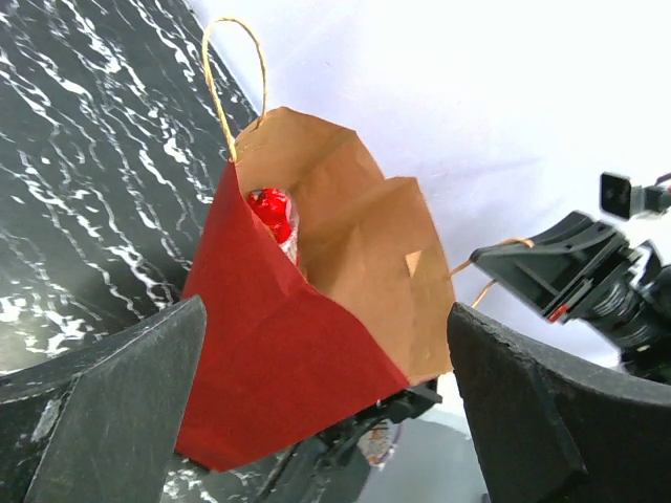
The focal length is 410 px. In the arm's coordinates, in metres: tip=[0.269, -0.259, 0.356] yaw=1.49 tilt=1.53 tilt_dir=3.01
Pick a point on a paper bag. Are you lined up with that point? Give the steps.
Paper bag: pixel (306, 350)
Where the gripper would land if lowered straight down: (29, 442)
Error right in the picture ≈ 0.099 m
Error up in the picture ≈ 0.047 m
Picture right, in the arm's axes = (cos(yaw), sin(yaw)) = (cos(1.49), sin(1.49)) = (0.081, 0.997)
Picture up, in the arm's axes = (-sin(yaw), cos(yaw)) = (-0.997, 0.081)
Move = error right × picture right + error up × picture up = 0.099 × (0.081, 0.997) + 0.047 × (-0.997, 0.081) = (-0.039, 0.103) m
New position = tip + move = (0.269, -0.259) + (-0.039, 0.103) = (0.230, -0.156) m
Length of the move = √((-0.039)² + 0.103²) = 0.110 m
Lined up (within 0.02 m)? 0.110 ≥ 0.02, so no
